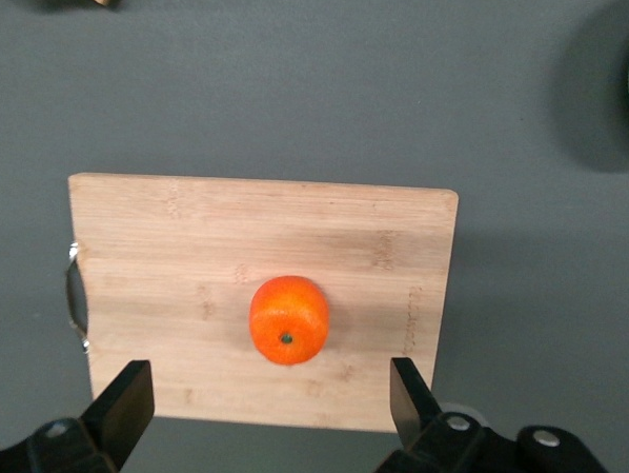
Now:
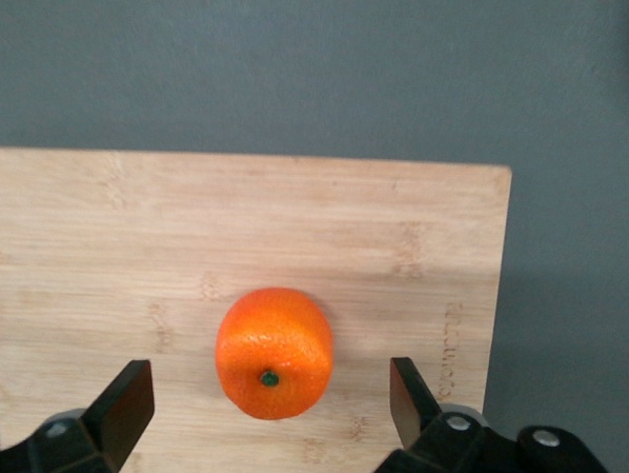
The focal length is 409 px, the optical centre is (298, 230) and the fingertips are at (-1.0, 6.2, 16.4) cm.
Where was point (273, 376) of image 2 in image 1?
[289, 337]
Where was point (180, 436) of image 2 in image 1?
[220, 378]
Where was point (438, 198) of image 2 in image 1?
[405, 214]
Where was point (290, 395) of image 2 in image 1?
[300, 350]
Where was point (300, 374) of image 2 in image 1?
[306, 336]
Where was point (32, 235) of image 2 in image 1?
[113, 237]
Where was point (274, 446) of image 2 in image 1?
[287, 384]
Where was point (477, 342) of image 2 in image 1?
[431, 314]
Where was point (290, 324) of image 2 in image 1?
[300, 304]
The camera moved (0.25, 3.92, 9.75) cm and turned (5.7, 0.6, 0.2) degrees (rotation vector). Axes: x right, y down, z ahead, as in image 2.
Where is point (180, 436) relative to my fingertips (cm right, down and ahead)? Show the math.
Match in image 1: (220, 378)
Lens distortion: small
Corrected for the turn = (220, 378) rotated by (-5.7, -0.6, -0.2) degrees = (213, 427)
Disparity in x = 213 − 180 = 33 px
Pixels from centre = 213 − 298 = -85 px
Depth = (focal length × move right − pixels from centre × move ahead) ÷ disparity = (409 × 0.25 − (-85) × 9.75) ÷ 33 = (102.25 − (-828.75)) ÷ 33 = 931 ÷ 33 = 28.2 cm
Right of the camera = (x − centre x) × depth ÷ focal length = (180 − 298) × 28.2 ÷ 409 = -8.1 cm
Down from the camera = (y − centre y) × depth ÷ focal length = (436 − 230) × 28.2 ÷ 409 = 14.2 cm
From the fingertips = (right, down, depth) − fingertips = (-8.1, 14.2, 28.2) − (-1.0, 6.2, 16.4) = (-7.1, 8.0, 11.8) cm
Is that point where the fingertips would close? no
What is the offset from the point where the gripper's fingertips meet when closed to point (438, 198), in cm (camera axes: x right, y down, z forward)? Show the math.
Match in image 1: (405, 214)
Lens distortion: small
Corrected for the turn = (405, 214) rotated by (-5.7, -0.6, -0.2) degrees = (401, 254)
Disparity in y = 254 − 198 = 56 px
Pixels from centre = 254 − 230 = 24 px
Depth = (focal length × move down − pixels from centre × move ahead) ÷ disparity = (409 × 3.92 − 24 × 9.75) ÷ 56 = (1603.28 − 234) ÷ 56 = 1369.28 ÷ 56 = 24.5 cm
Right of the camera = (x − centre x) × depth ÷ focal length = (438 − 298) × 24.5 ÷ 409 = 8.4 cm
Down from the camera = (y − centre y) × depth ÷ focal length = (198 − 230) × 24.5 ÷ 409 = -1.9 cm
From the fingertips = (right, down, depth) − fingertips = (8.4, -1.9, 24.5) − (-1.0, 6.2, 16.4) = (9.4, -8.1, 8.1) cm
Is that point where the fingertips would close? no
